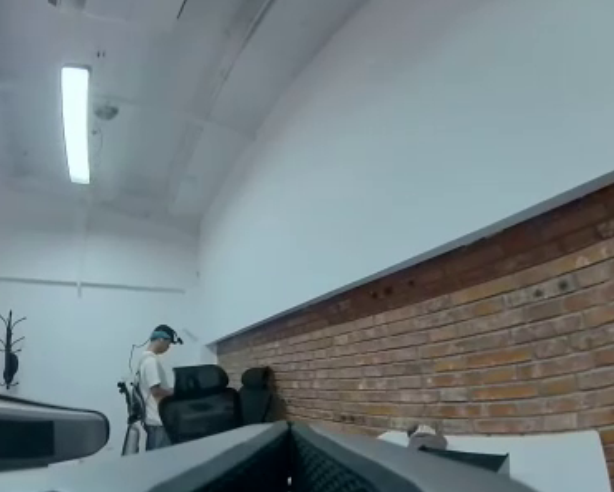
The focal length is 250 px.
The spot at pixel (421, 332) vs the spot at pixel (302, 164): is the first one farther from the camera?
No
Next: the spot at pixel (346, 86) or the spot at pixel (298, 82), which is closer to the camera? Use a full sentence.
Of the spot at pixel (346, 86) and the spot at pixel (298, 82), nearest the camera position is the spot at pixel (346, 86).
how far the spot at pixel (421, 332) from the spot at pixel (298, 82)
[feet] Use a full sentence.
Measured point to point, the spot at pixel (421, 332) and the spot at pixel (298, 82) are 6.1 ft apart.
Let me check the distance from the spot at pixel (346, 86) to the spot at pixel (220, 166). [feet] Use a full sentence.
Measured in 3D, the distance from the spot at pixel (346, 86) to the spot at pixel (220, 166) is 5.5 ft.
